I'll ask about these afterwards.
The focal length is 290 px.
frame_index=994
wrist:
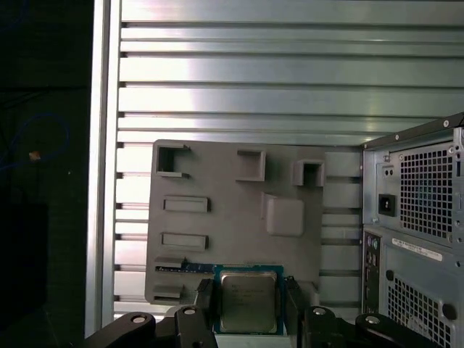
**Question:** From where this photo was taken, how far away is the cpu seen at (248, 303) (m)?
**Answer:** 0.150

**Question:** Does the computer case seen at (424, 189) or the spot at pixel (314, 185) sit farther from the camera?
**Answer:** spot at pixel (314, 185)

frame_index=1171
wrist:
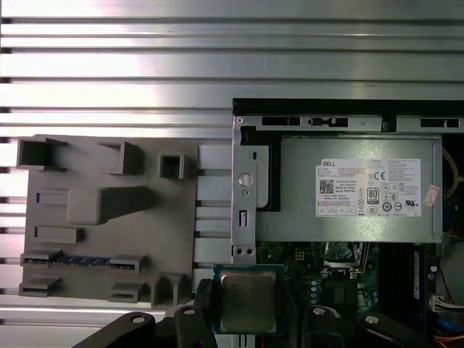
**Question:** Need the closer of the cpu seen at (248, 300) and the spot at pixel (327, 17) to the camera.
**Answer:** cpu seen at (248, 300)

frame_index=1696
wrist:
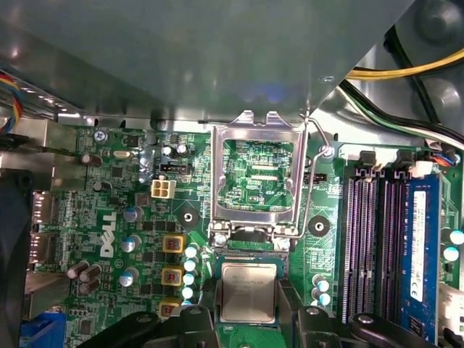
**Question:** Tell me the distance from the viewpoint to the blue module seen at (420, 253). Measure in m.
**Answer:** 0.139

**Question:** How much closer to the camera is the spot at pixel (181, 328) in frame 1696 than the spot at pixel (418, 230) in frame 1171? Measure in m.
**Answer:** 0.113

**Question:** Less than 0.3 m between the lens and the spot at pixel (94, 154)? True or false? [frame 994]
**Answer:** false

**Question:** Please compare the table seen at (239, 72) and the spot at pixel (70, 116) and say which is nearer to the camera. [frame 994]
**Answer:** table seen at (239, 72)

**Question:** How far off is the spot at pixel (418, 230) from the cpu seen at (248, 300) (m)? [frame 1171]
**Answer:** 0.145

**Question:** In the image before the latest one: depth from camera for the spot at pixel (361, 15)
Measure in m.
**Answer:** 0.371

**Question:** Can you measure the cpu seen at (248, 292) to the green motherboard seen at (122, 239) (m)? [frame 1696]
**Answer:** 0.076

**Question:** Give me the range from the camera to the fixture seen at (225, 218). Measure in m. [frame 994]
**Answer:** 0.361

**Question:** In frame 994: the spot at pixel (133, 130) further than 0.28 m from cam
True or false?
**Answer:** true

